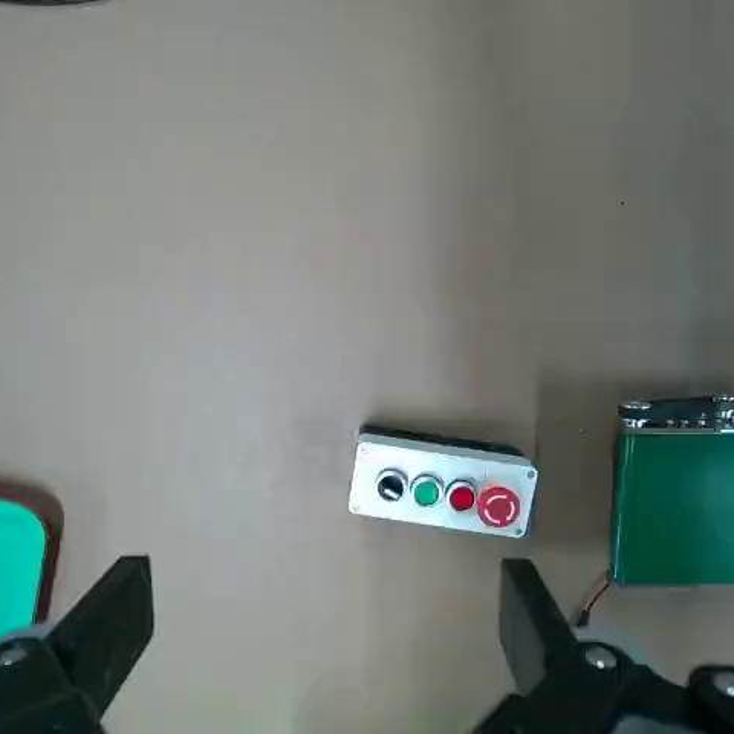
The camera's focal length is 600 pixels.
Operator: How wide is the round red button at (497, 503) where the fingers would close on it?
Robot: Just about 4cm.
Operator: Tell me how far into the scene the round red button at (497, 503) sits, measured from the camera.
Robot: 54cm from the camera.
